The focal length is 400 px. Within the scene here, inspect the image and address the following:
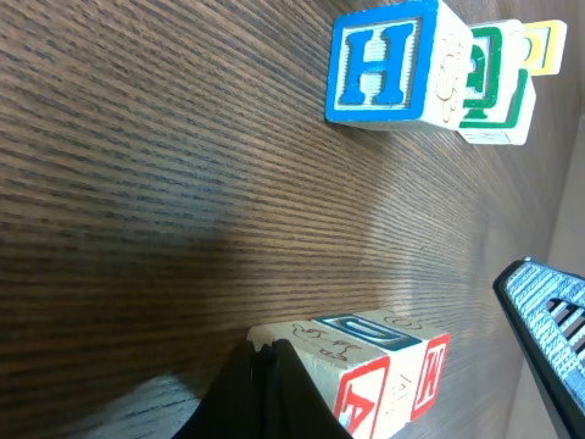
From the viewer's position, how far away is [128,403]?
8.2cm

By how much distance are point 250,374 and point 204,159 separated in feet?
0.15

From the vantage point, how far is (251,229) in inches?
4.04

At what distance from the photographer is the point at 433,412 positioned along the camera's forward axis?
0.958 ft

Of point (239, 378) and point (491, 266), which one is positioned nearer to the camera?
point (239, 378)

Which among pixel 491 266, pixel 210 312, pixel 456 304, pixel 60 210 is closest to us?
pixel 60 210

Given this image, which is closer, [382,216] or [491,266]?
[382,216]

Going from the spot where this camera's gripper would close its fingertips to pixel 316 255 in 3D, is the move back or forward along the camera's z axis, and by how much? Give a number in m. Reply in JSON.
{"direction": "forward", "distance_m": 0.034}

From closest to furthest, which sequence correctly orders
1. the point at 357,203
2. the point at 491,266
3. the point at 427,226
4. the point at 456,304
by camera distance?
1. the point at 357,203
2. the point at 427,226
3. the point at 456,304
4. the point at 491,266

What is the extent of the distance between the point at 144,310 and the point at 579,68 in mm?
732

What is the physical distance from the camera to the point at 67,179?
6.4 centimetres

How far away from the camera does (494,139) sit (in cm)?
21.2

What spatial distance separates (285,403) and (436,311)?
8.21 inches

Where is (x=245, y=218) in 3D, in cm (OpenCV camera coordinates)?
(-1.2, 0.0, 10.0)

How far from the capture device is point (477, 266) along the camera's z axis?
0.31m

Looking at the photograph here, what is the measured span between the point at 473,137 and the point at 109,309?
203 millimetres

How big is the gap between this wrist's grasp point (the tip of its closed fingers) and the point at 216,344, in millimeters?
13

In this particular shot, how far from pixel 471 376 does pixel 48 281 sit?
39.7 centimetres

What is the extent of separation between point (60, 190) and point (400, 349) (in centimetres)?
10.1

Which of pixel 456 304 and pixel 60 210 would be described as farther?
pixel 456 304

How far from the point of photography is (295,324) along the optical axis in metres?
0.12

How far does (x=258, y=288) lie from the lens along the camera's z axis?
0.11m

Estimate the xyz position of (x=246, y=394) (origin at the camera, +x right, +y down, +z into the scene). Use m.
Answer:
(-0.008, 0.030, 0.067)

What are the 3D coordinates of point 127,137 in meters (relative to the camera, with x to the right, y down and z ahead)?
(-0.031, -0.015, 0.071)

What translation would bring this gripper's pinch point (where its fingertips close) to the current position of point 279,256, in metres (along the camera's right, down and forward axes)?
(0.004, -0.023, 0.019)

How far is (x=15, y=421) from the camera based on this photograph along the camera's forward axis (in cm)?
6.4

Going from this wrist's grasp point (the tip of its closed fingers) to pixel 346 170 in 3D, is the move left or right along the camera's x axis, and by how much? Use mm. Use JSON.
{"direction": "right", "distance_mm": 26}
